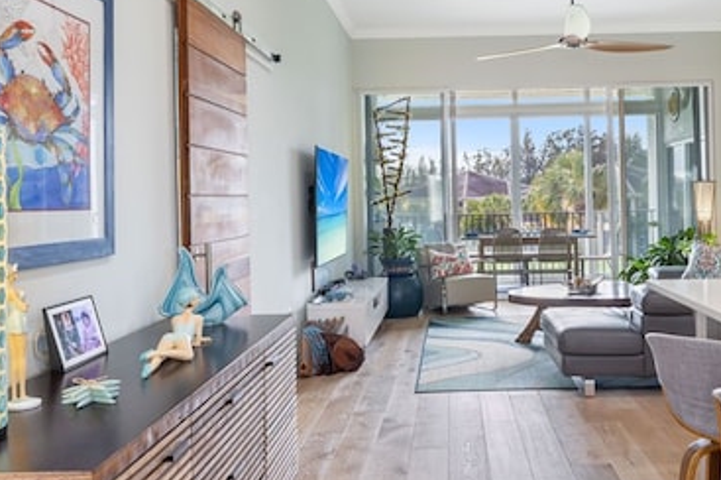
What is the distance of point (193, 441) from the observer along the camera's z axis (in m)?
1.69

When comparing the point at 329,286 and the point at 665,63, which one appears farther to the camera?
the point at 665,63

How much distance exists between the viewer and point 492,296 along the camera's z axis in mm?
7062

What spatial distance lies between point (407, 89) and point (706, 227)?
3396 mm

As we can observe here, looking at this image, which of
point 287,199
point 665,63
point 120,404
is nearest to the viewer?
point 120,404

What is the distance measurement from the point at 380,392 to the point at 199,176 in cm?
203

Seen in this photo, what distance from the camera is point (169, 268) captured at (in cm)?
271

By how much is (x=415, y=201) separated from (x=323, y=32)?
2495 mm

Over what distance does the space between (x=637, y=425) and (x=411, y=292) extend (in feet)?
11.9

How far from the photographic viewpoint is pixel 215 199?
304 cm

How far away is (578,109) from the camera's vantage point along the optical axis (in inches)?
295

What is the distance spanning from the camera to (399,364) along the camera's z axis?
16.4 ft

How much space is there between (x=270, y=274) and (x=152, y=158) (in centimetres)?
165

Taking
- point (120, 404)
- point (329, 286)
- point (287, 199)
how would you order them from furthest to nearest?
point (329, 286), point (287, 199), point (120, 404)

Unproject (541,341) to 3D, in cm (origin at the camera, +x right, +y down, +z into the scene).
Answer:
(148, 82, 554)

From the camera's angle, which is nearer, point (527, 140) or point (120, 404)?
point (120, 404)

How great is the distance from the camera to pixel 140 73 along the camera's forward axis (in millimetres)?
2465

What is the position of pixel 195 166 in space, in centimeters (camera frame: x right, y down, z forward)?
(-64, -29, 280)

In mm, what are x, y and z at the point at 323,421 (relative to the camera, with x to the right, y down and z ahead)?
(-186, 963, 3787)

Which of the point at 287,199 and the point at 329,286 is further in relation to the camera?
the point at 329,286

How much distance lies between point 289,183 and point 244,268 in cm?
123

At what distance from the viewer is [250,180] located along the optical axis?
372cm

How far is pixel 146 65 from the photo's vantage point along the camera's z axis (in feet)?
8.23
